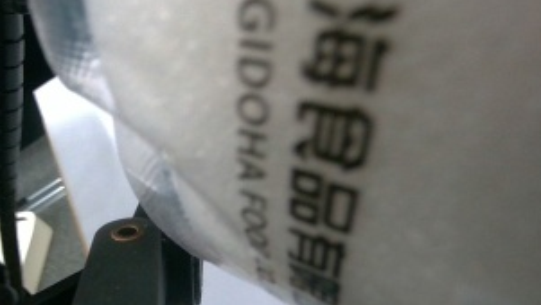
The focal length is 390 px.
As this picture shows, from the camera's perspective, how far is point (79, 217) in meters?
0.258

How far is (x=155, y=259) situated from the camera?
78 millimetres

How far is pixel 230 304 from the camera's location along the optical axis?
20.2cm

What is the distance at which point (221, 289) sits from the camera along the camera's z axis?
0.682 ft

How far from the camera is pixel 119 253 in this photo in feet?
0.255

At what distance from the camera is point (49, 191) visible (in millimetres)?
1180

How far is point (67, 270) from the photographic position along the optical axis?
101.6 centimetres

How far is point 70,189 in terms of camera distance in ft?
0.903

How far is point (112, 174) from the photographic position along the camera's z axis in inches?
10.74
